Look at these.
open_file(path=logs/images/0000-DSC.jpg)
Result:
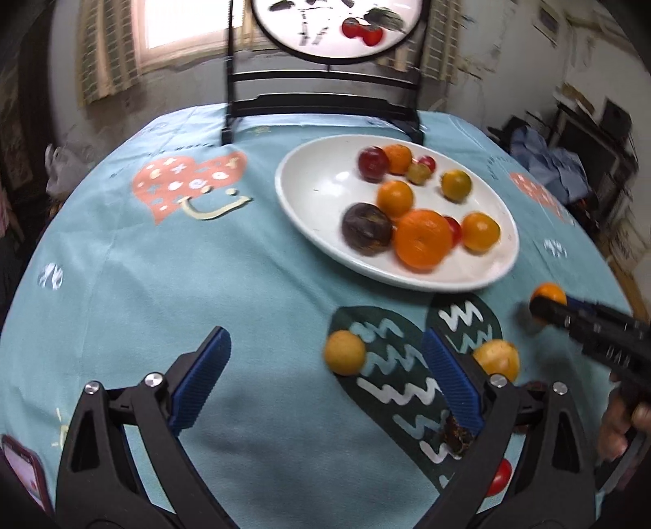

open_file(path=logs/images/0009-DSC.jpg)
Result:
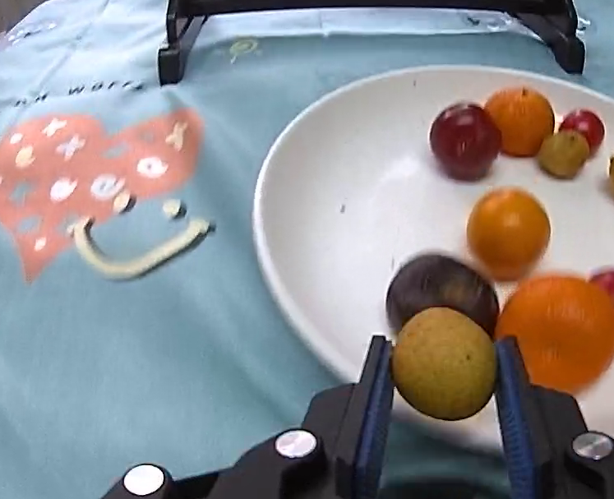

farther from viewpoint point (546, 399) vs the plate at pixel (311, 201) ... the plate at pixel (311, 201)
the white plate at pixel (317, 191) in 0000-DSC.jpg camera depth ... 256 mm
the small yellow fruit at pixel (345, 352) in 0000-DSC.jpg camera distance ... 134 mm
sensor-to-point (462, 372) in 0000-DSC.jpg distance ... 74 mm
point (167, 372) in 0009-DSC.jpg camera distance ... 200 mm
